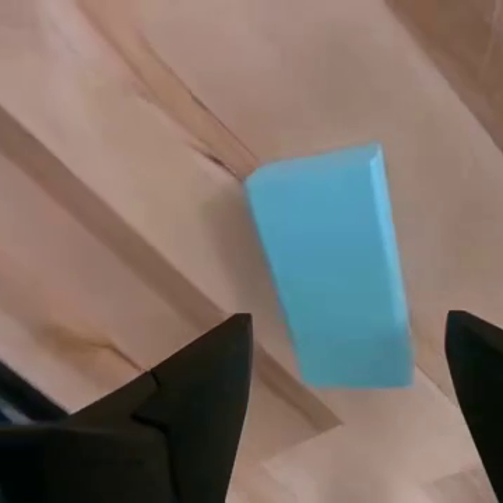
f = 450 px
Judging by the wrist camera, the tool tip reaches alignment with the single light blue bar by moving up.
